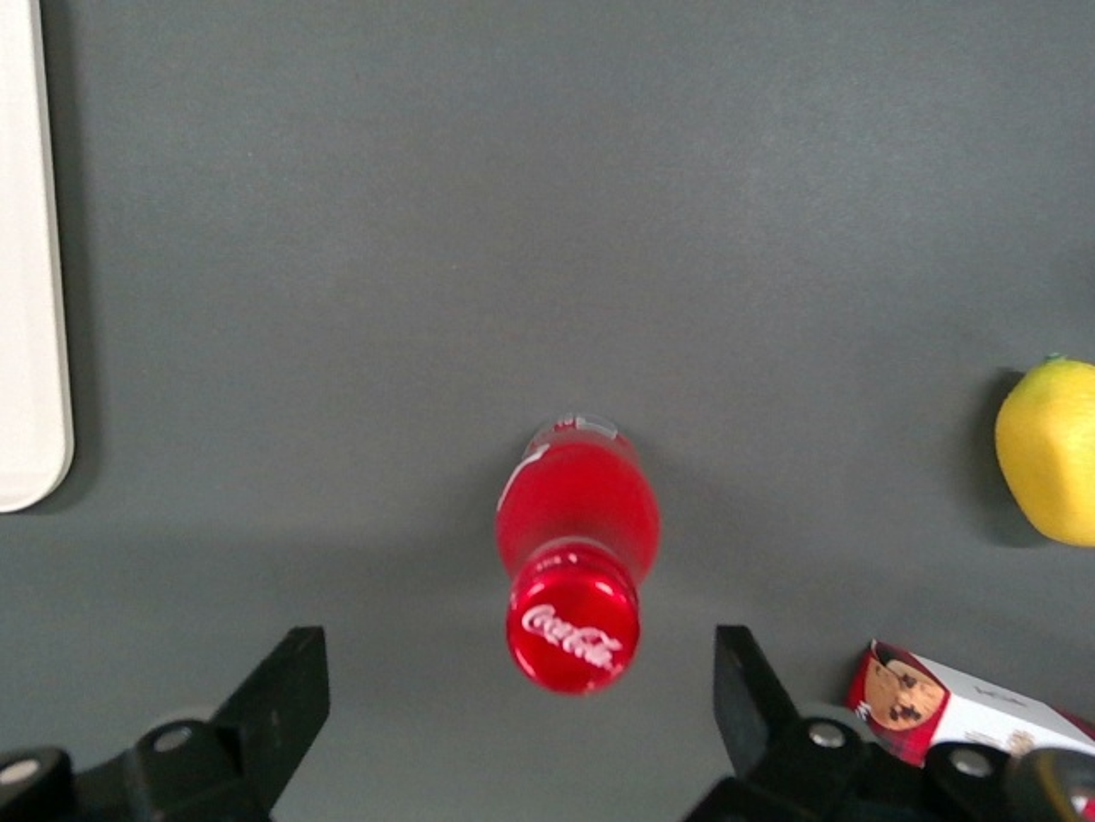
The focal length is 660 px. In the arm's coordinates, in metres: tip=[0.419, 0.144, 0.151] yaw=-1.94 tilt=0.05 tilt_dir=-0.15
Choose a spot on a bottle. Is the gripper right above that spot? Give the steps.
Bottle: at (575, 523)
Where the gripper would land: (514, 638)
Error right in the image: about 0.015 m
Error up in the image: about 0.023 m
Image right, in the arm's axes = (cos(yaw), sin(yaw)) = (cos(-1.94), sin(-1.94)) = (-0.361, -0.933)
Image up, in the arm's axes = (-sin(yaw), cos(yaw)) = (0.933, -0.361)
Move = error right * image right + error up * image up = 0.015 * (-0.361, -0.933) + 0.023 * (0.933, -0.361) = (0.016, -0.022) m
New position = tip + move = (0.419, 0.144) + (0.016, -0.022) = (0.435, 0.122) m
Distance to move = sqrt(0.016^2 + (-0.022)^2) = 0.027 m
Lined up (within 0.02 m)? 0.027 >= 0.02, so no
